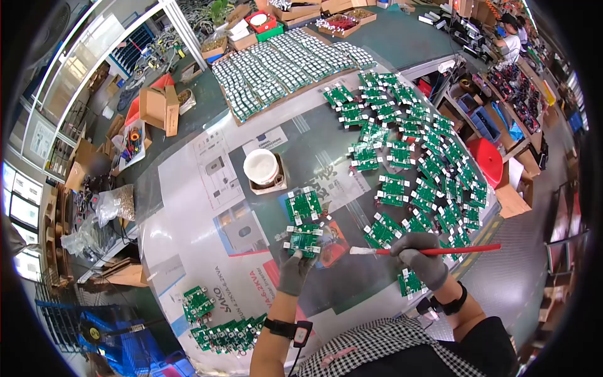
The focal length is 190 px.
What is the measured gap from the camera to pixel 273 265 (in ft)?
1.777

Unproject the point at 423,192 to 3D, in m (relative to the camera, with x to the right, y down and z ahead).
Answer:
(0.391, 0.038, 0.514)

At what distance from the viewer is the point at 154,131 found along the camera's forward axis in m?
0.815

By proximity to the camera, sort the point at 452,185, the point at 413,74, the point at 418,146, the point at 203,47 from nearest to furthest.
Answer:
the point at 452,185 → the point at 418,146 → the point at 413,74 → the point at 203,47

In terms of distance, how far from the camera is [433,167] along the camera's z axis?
0.527 meters

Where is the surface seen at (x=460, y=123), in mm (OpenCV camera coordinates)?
(1341, -474, 1132)

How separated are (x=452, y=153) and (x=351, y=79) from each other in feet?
1.640

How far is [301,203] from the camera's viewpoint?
1.825 ft

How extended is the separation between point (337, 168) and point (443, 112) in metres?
1.379

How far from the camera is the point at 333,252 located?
527 millimetres

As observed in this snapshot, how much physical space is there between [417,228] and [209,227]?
0.673 metres

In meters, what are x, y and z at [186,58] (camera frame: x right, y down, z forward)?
(-0.871, -0.953, 1.091)

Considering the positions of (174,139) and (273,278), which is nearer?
(273,278)

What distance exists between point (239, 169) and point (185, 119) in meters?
0.465

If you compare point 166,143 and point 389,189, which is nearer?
point 389,189

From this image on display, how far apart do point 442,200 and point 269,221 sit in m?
0.558

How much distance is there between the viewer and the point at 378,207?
1.792 feet

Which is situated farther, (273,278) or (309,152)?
(309,152)

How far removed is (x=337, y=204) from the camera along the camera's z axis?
57.1 centimetres

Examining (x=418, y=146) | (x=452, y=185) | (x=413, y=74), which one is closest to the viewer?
(x=452, y=185)

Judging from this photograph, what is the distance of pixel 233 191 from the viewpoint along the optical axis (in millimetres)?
631

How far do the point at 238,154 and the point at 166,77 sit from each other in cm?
76.6

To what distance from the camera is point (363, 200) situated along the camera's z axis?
56.3 cm
